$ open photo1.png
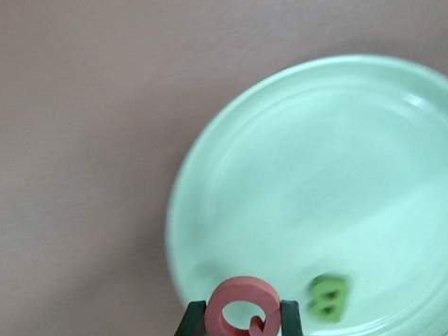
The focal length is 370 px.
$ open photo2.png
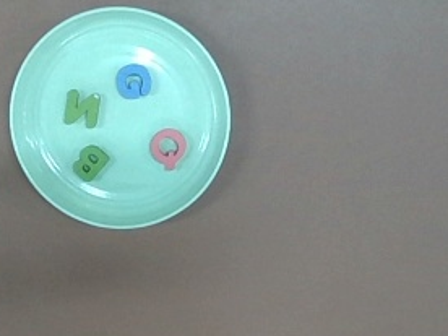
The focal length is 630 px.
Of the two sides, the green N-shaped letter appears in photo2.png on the left.
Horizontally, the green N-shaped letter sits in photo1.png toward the right.
